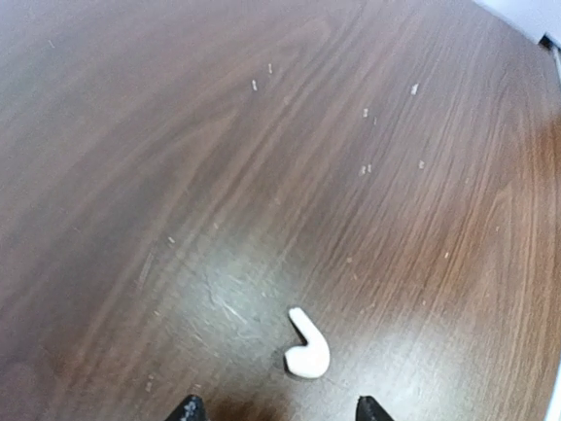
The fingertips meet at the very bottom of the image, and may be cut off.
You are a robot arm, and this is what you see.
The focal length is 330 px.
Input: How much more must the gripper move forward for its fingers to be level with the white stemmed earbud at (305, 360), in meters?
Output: 0.043 m along the approach axis.
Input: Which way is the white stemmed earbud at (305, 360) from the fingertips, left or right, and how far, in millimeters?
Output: It comes to 11 mm right.
